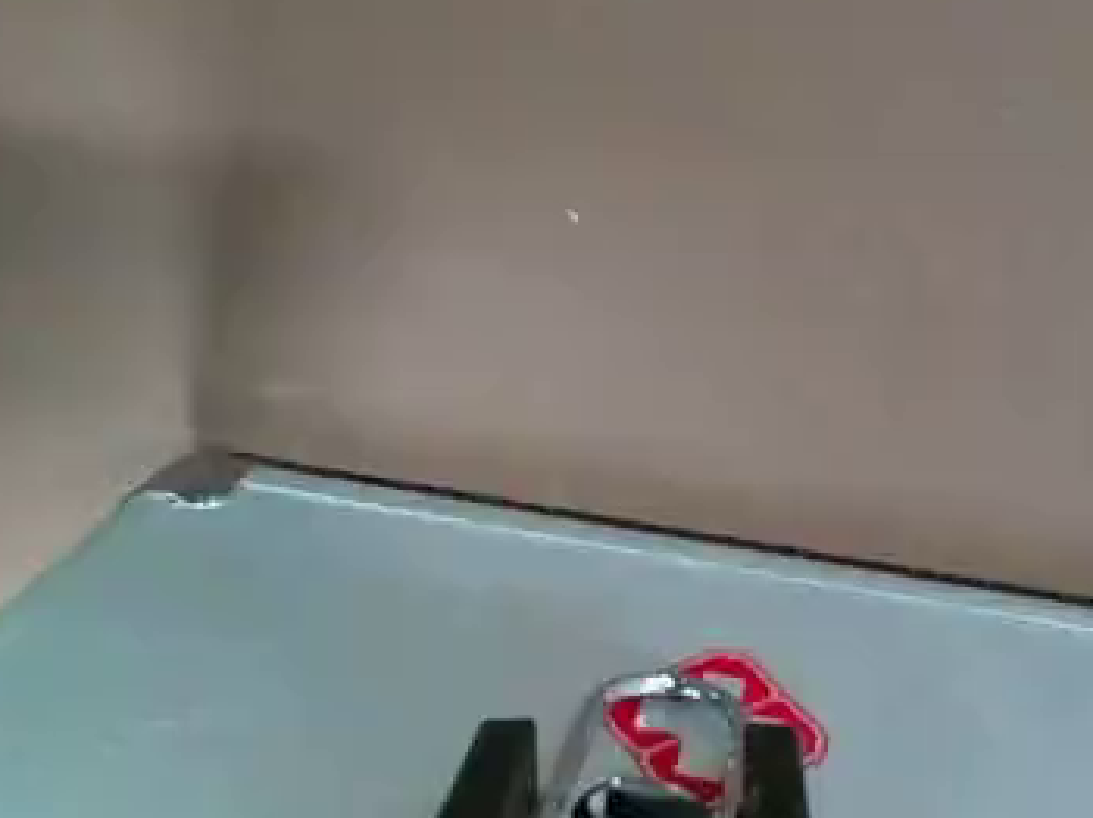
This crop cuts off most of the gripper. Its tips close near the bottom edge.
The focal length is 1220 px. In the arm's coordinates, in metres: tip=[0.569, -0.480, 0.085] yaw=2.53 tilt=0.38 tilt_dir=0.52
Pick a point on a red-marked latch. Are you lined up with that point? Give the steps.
Red-marked latch: at (629, 719)
Going straight down, the gripper lands at: (643, 787)
Error right in the image ≈ -0.010 m
Error up in the image ≈ -0.015 m (as if seen from straight overhead; perspective puts the point's pixel above the landing spot)
Image right, in the arm's axes = (cos(yaw), sin(yaw)) = (cos(2.53), sin(2.53)) = (-0.819, 0.574)
Image up, in the arm's axes = (-sin(yaw), cos(yaw)) = (-0.574, -0.819)
Move = error right × image right + error up × image up = -0.010 × (-0.819, 0.574) + (-0.015) × (-0.574, -0.819) = (0.017, 0.007) m
Goal = tip + move = (0.569, -0.480) + (0.017, 0.007) = (0.586, -0.473) m
Length of the move = √(0.017² + 0.007²) = 0.018 m
Lined up (within 0.02 m)? 0.018 < 0.02, so yes
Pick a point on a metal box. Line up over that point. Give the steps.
Metal box: at (235, 697)
Going straight down, the gripper lands at: (643, 787)
Error right in the image ≈ -0.070 m
Error up in the image ≈ -0.011 m (as if seen from straight overhead; perspective puts the point's pixel above the landing spot)
Image right, in the arm's axes = (cos(yaw), sin(yaw)) = (cos(2.53), sin(2.53)) = (-0.819, 0.574)
Image up, in the arm's axes = (-sin(yaw), cos(yaw)) = (-0.574, -0.819)
Move = error right × image right + error up × image up = -0.070 × (-0.819, 0.574) + (-0.011) × (-0.574, -0.819) = (0.064, -0.031) m
Goal = tip + move = (0.569, -0.480) + (0.064, -0.031) = (0.633, -0.511) m
Length of the move = √(0.064² + (-0.031)²) = 0.071 m
Lined up before moving (within 0.02 m)? 0.071 ≥ 0.02, so no
